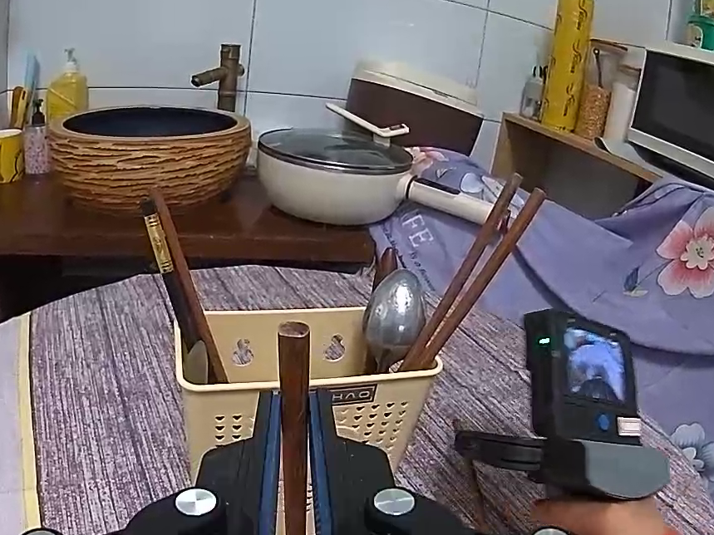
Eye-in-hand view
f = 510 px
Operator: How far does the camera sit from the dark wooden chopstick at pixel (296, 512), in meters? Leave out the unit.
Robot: 0.137
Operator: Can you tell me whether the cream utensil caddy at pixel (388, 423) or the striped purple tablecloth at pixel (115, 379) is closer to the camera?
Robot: cream utensil caddy
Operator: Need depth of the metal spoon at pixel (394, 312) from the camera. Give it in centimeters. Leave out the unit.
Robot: 29.4
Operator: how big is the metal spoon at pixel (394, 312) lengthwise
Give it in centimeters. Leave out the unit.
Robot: 5.6
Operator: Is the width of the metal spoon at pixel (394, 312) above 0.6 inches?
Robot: Yes
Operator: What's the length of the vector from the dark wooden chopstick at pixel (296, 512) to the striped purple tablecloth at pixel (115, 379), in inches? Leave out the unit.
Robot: 14.4
